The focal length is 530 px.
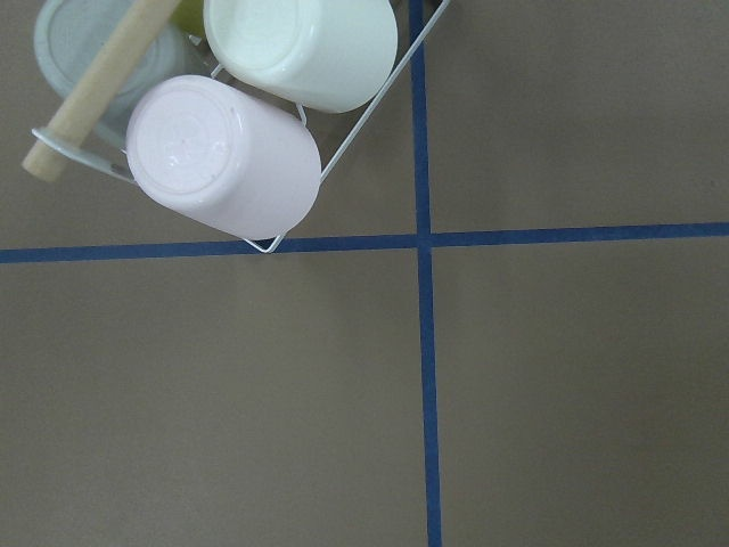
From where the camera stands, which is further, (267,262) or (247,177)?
(267,262)

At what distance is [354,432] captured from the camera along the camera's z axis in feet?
1.256

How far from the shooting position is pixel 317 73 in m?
0.243

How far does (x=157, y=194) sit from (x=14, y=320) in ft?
0.807

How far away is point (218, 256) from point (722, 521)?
0.408 m

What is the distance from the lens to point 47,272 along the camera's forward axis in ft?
1.277

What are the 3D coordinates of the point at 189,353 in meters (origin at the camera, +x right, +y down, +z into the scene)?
(-0.128, 0.056, 0.386)

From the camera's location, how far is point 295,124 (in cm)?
27.5

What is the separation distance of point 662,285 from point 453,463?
19.4cm

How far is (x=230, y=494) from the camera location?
387mm

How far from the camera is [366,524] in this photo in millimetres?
384

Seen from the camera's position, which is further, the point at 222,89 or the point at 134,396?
the point at 134,396

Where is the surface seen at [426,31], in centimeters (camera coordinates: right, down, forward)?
(4.3, -17.3, 37.5)

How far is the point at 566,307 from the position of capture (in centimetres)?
37.6

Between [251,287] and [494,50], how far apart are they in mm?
242

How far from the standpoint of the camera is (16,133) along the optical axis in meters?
0.389

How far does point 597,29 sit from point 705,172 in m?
0.127

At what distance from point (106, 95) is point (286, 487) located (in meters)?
0.287

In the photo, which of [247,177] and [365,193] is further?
[365,193]

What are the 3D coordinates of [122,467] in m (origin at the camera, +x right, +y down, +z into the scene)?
(-0.179, 0.141, 0.389)

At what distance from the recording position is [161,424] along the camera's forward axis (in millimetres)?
388
